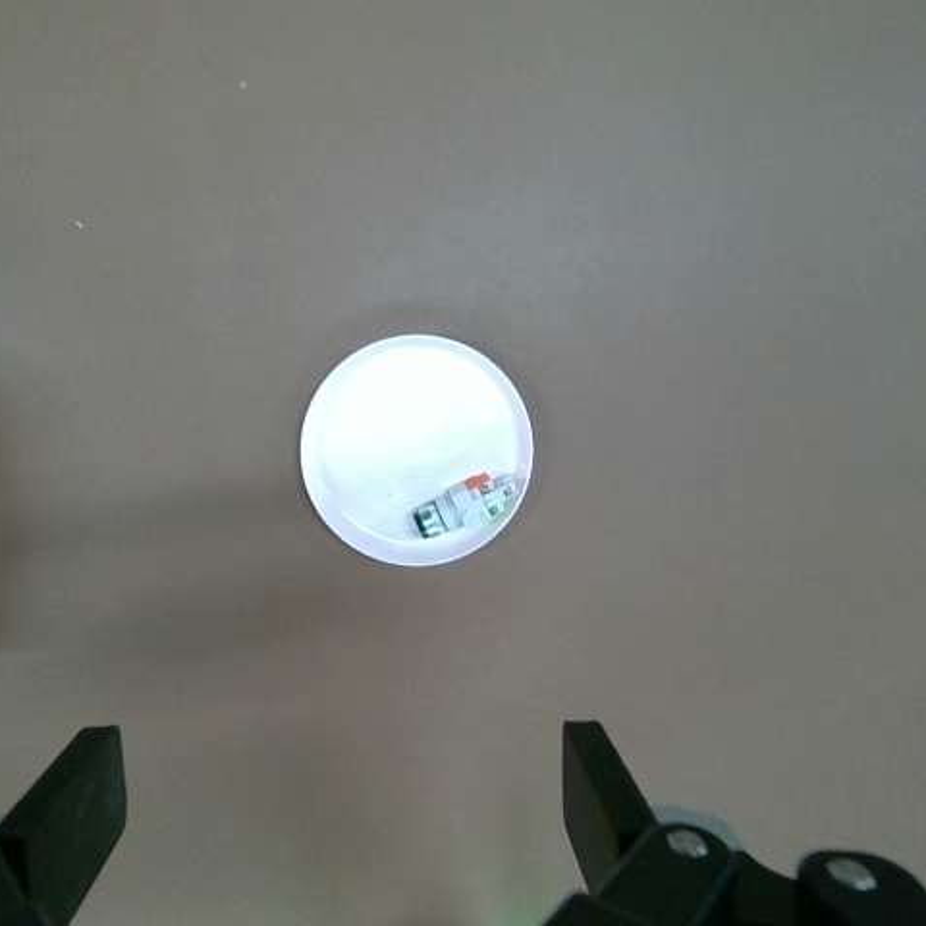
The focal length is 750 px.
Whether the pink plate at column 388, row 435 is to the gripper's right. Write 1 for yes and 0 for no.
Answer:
1
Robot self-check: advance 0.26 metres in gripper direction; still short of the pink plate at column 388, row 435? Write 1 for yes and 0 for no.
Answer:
1
